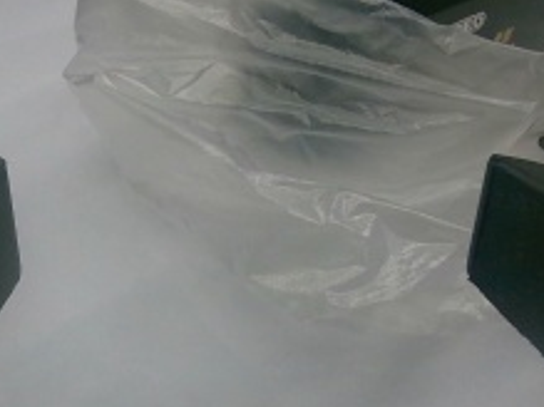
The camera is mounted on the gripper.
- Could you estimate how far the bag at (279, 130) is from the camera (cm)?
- 17.0 cm
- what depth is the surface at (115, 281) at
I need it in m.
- 0.183 m
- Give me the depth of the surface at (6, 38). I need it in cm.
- 32.3 cm
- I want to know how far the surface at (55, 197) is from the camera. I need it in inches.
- 8.4 in
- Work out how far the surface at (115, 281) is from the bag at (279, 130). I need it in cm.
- 7.7 cm
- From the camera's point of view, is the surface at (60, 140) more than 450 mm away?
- Nope
